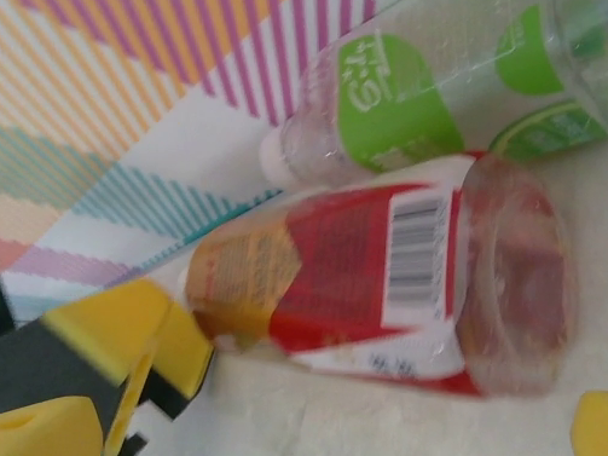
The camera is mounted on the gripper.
Question: Which side edge of the image, left or right, would the green-labelled bottle at (x=429, y=93) reach first if pushed sideways along the shortest route out?
(A) right
(B) left
Answer: A

Question: With the gripper at the image centre, which of its sides is less likely to bump the green-labelled bottle at (x=429, y=93), right or left?
(A) left
(B) right
Answer: A

